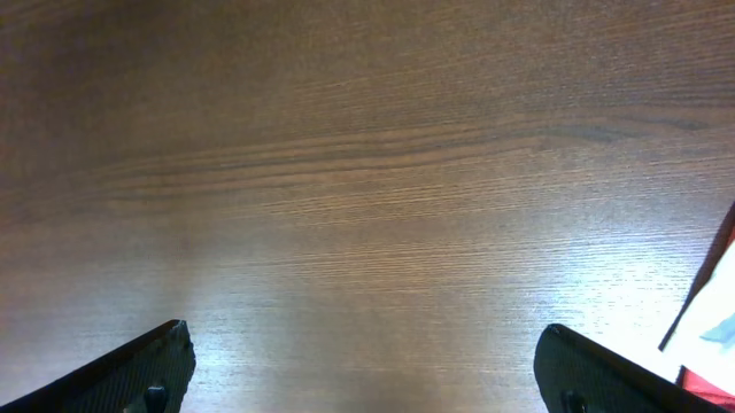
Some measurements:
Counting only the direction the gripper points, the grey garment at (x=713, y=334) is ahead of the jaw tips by 132 millimeters.
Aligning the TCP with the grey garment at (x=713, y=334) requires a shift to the right.
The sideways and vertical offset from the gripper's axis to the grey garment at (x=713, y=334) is 249 millimeters right and 123 millimeters down.
